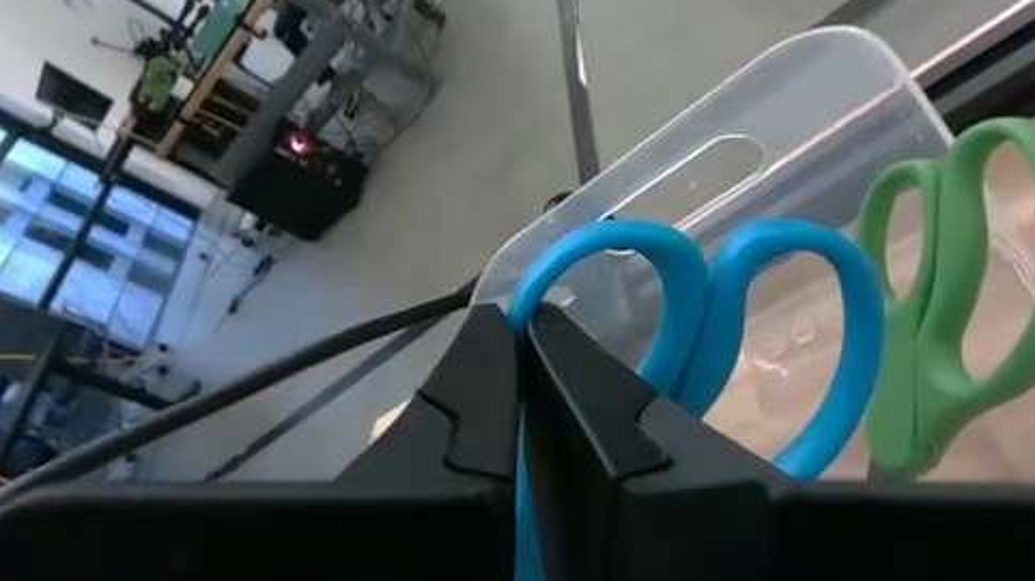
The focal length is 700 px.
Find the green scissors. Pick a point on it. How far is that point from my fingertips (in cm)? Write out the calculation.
Where the fingertips would meet: at (516, 333), depth ≈ 11.0 cm
Green scissors: at (930, 399), depth ≈ 14.2 cm
Forward = object depth − fingertip depth = 14.2 − 11.0 = 3.2 cm
Right of the fingertips ≈ 8.8 cm
Down from the fingertips ≈ 2.0 cm
Total distance = √(forward² + right² + down²) = √(3.2² + 8.8² + 2.0²) = 9.6 cm
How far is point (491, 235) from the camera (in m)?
2.142
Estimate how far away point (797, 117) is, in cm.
17.6
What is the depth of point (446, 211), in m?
2.461
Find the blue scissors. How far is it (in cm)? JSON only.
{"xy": [687, 366], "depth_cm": 10.7}
